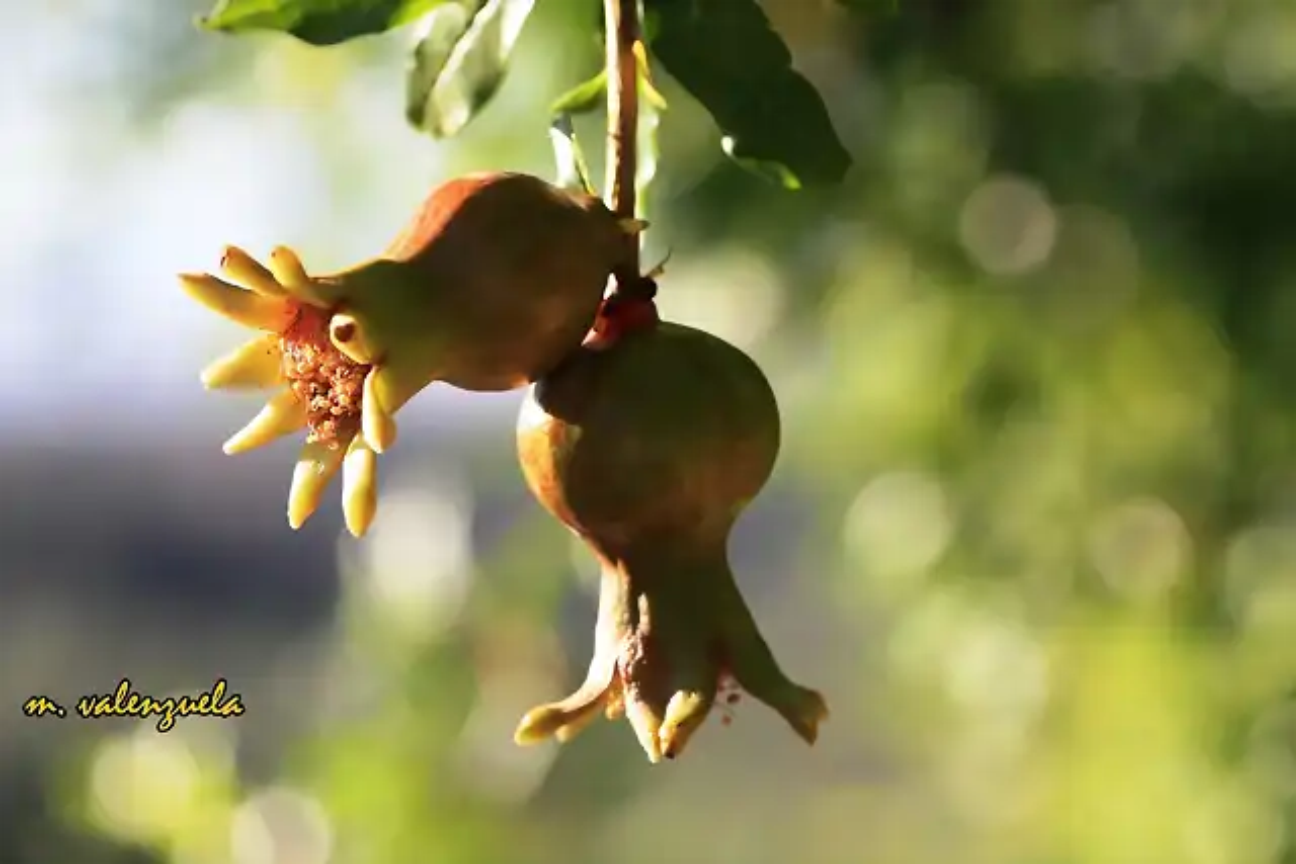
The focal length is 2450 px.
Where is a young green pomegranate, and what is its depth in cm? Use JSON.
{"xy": [412, 322], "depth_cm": 31.1}
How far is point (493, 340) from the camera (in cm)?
31.7
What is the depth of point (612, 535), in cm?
33.5
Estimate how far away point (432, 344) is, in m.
0.312
